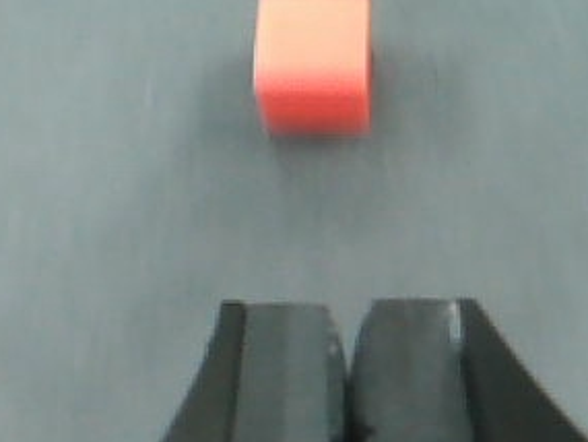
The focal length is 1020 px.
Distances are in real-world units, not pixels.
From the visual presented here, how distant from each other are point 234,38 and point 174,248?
78 millimetres

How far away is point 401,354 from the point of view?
0.11 metres

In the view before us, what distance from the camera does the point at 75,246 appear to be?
1.078 feet

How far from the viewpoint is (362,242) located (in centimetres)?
32.0

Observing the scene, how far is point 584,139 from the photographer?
0.33 metres

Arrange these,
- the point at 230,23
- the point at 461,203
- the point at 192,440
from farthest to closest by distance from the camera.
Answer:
the point at 230,23
the point at 461,203
the point at 192,440

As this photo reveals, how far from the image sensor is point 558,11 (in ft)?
1.13

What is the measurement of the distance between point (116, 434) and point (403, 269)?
9.6 cm

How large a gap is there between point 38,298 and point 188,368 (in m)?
0.05

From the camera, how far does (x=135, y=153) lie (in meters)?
0.34

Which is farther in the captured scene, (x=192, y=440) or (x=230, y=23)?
(x=230, y=23)

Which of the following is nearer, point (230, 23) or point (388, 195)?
point (388, 195)

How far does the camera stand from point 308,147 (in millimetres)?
333

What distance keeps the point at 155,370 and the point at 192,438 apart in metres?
0.22

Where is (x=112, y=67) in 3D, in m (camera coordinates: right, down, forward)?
(-0.062, -0.053, 0.352)

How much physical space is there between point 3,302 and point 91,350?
0.108 feet

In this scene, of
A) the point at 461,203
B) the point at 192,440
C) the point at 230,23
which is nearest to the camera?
the point at 192,440

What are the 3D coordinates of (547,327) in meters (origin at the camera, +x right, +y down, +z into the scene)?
(0.075, 0.031, 0.305)

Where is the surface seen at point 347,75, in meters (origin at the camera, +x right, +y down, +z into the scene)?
(0.016, -0.044, 0.306)

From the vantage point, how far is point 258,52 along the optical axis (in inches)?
12.27

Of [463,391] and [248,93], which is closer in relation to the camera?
[463,391]

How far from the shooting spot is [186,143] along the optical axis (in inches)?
13.32

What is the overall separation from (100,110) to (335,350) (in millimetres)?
254
